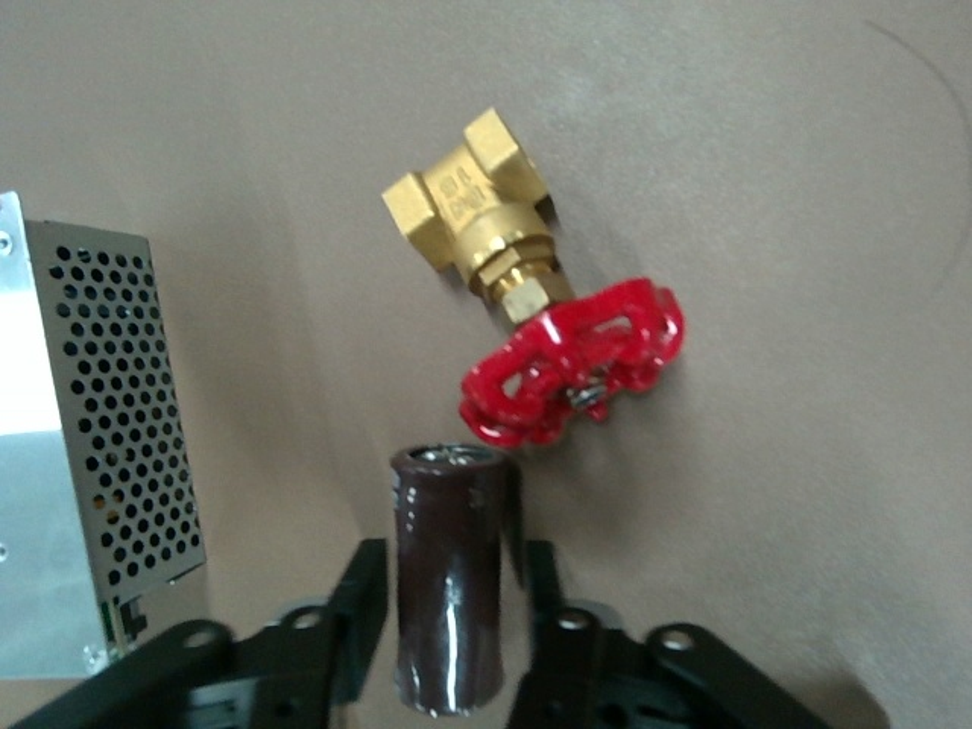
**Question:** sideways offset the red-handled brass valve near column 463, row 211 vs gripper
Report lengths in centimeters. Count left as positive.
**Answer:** -0.4

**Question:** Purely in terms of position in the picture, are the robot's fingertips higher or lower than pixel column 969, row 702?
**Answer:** higher

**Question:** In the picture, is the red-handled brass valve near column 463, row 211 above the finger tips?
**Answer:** yes

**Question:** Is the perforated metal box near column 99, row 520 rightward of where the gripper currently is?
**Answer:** no

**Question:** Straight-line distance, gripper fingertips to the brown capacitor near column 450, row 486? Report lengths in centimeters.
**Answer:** 4.6

